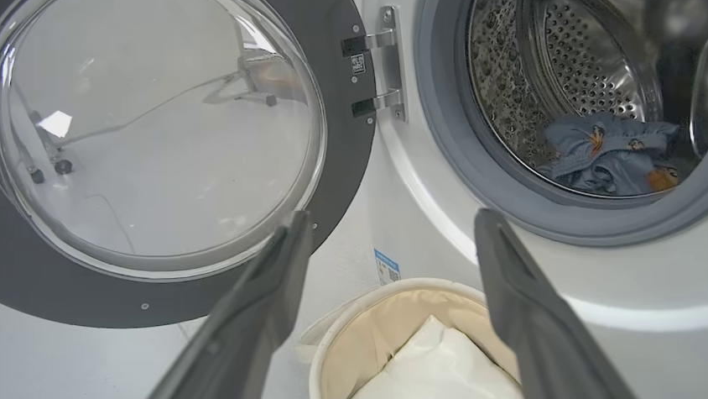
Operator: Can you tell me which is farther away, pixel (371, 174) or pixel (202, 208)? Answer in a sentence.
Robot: Given pixel (371, 174) and pixel (202, 208), the farther one from the lens is pixel (371, 174).
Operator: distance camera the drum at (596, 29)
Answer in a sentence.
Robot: By my estimate, the drum at (596, 29) is 23.7 in from the camera.
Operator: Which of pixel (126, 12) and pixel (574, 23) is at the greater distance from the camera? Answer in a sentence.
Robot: Comparing pixel (126, 12) with pixel (574, 23), the object at greater depth is pixel (574, 23).
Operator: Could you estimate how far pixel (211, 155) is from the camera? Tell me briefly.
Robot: The picture puts pixel (211, 155) at a depth of 17.4 in.
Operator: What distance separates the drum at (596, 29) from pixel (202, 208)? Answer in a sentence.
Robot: The distance separating the drum at (596, 29) and pixel (202, 208) is roughly 24.7 in.
